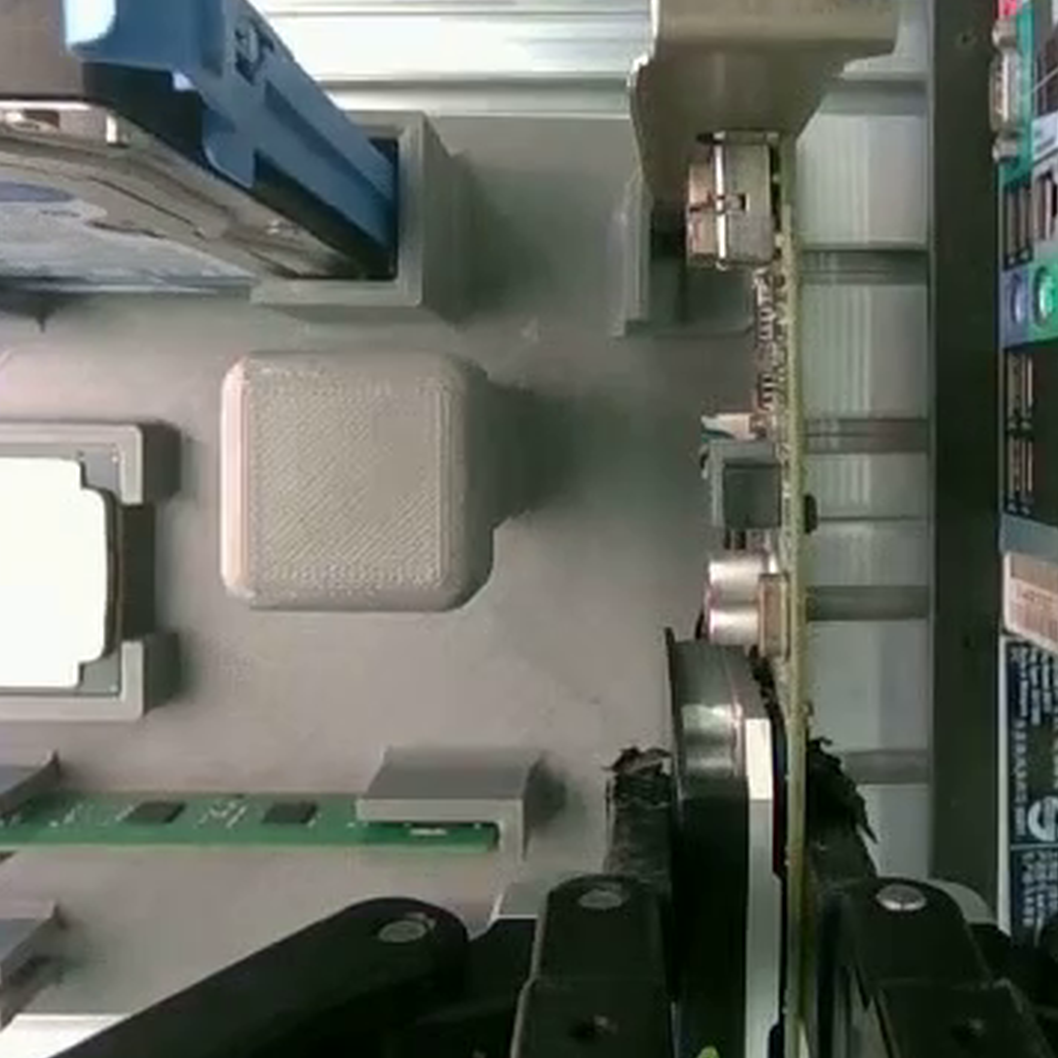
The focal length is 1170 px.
| the grey block at pixel (364, 459) measured width | 3 cm |
| the grey block at pixel (364, 459) depth (from camera) | 13 cm |
